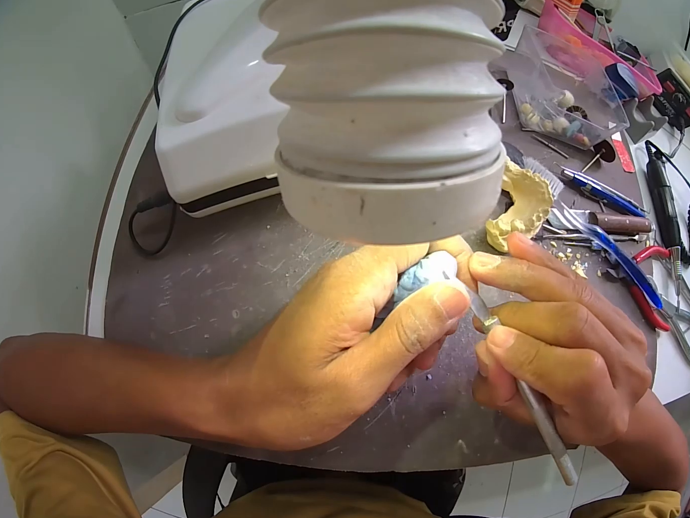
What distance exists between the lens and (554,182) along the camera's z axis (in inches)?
7.58

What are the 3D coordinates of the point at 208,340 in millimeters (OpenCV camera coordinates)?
(-86, 49, 174)

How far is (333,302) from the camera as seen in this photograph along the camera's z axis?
0.110 m

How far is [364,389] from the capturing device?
101 mm

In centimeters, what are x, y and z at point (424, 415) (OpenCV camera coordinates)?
(4.8, 9.5, 16.7)

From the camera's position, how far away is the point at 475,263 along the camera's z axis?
0.122 meters

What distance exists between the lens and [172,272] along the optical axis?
0.606ft

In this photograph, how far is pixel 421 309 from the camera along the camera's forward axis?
111 millimetres

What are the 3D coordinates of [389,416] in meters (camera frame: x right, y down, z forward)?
(0.026, 0.094, 0.167)

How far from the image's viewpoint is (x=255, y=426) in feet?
0.345

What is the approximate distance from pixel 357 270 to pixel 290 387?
0.050 metres

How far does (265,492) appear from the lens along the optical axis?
310 mm

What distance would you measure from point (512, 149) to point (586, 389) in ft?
0.670

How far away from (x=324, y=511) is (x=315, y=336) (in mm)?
286

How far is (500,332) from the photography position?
106mm

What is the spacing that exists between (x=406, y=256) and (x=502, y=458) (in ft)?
0.531
